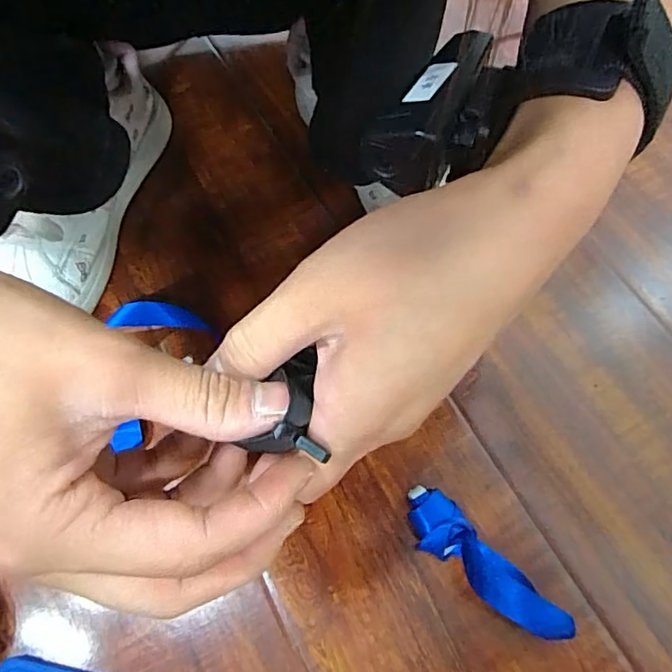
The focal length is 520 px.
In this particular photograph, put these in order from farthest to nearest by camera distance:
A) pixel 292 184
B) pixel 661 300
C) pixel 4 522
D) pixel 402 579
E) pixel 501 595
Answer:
pixel 292 184 → pixel 661 300 → pixel 402 579 → pixel 501 595 → pixel 4 522

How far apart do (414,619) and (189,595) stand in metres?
0.169

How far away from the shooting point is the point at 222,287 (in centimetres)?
36.7

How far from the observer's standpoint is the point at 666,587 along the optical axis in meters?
0.280

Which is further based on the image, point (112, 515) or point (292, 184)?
point (292, 184)

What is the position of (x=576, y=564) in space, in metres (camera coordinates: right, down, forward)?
(0.132, 0.126, 0.288)

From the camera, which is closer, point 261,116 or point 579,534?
point 579,534

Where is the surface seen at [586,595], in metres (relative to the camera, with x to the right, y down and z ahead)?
(0.136, 0.141, 0.283)

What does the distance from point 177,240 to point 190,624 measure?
0.830 feet

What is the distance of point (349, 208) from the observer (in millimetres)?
387

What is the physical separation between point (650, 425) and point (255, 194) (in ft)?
1.021

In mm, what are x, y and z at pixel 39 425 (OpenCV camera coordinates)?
(-70, 21, 124)

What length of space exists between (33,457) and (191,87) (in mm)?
407

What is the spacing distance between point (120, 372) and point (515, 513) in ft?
0.814

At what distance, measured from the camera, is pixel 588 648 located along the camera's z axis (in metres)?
0.271

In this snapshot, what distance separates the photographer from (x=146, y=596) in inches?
5.86

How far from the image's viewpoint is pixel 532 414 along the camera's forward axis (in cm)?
31.8

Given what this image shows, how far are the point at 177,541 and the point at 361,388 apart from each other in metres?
0.062

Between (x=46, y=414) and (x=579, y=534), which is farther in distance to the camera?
(x=579, y=534)

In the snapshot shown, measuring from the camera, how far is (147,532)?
0.129 meters

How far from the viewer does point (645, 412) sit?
1.044 ft

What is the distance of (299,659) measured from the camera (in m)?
0.274

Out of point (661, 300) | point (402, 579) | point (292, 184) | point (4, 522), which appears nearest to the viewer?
point (4, 522)
